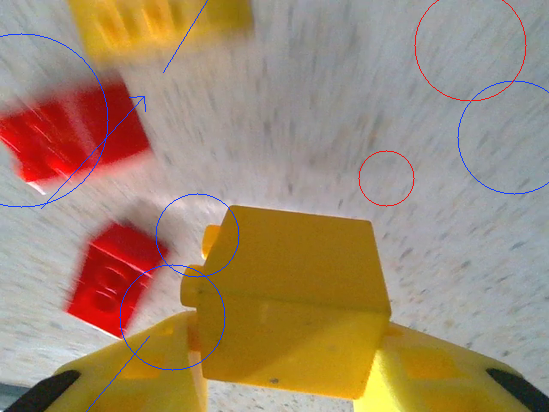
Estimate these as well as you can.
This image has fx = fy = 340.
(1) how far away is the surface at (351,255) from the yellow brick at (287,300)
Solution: approximately 2.0cm
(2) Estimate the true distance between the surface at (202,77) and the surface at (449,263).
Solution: approximately 13.0cm
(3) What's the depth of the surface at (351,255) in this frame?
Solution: approximately 7.9cm
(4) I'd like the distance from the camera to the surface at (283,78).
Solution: approximately 12.5cm
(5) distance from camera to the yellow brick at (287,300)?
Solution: approximately 6.8cm
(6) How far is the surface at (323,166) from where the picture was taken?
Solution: approximately 13.7cm
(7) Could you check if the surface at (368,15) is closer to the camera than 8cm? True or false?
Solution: false
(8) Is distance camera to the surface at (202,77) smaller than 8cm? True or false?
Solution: false
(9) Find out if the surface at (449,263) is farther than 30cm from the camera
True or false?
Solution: false
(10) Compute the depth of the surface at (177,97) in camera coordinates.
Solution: approximately 13.3cm
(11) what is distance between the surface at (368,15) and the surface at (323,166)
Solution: approximately 5.5cm
